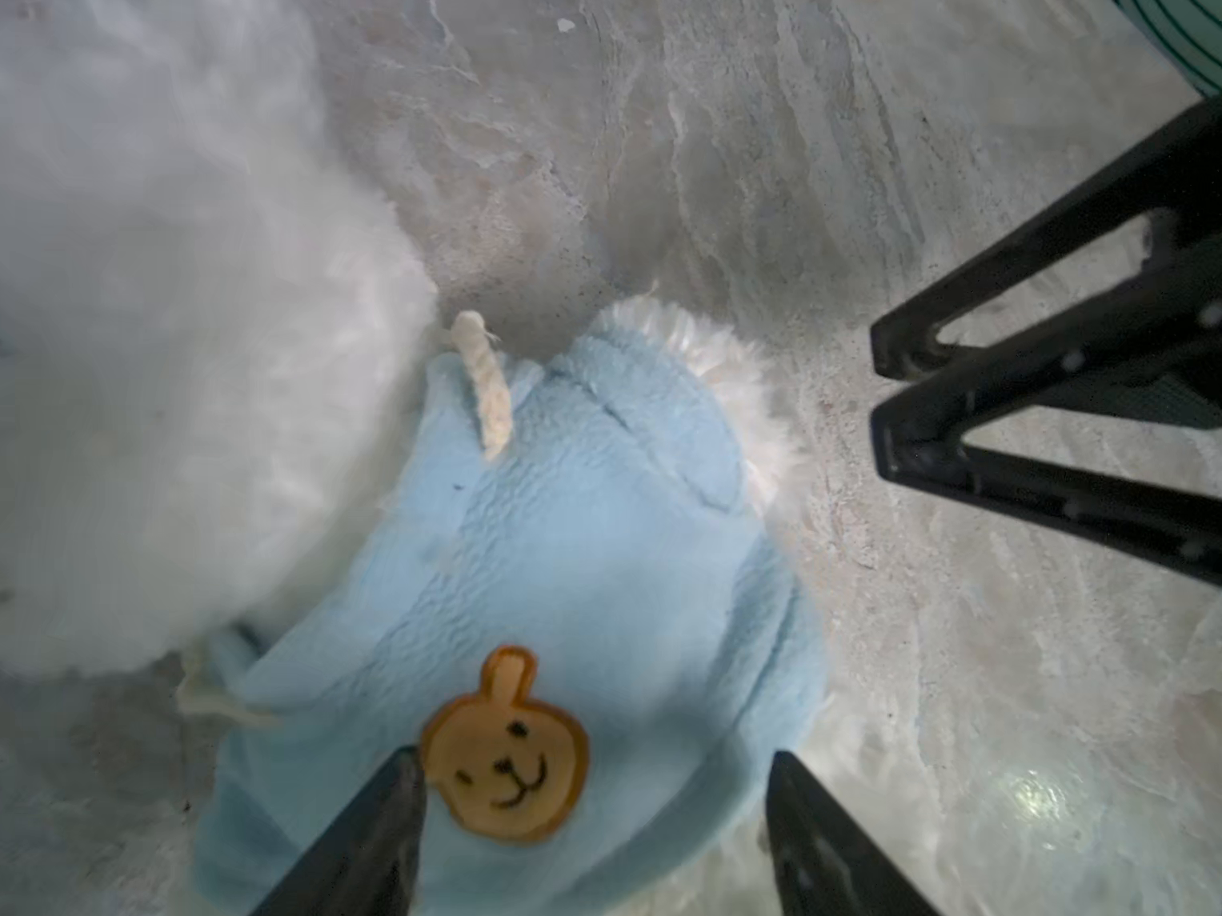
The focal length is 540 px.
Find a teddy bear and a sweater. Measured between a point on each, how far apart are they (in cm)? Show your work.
Teddy bear: at (85, 344), depth ≈ 9.0 cm
Sweater: at (585, 534), depth ≈ 10.3 cm
Offset across the image ≈ 8.9 cm
Depth offset = 10.3 - 9.0 = 1.3 cm
Total distance = sqrt(offset across the image^2 + depth offset^2) = sqrt(8.9^2 + 1.3^2) = 9.0 cm
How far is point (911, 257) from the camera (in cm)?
26.2
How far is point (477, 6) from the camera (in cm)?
24.7
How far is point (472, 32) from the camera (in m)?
0.243
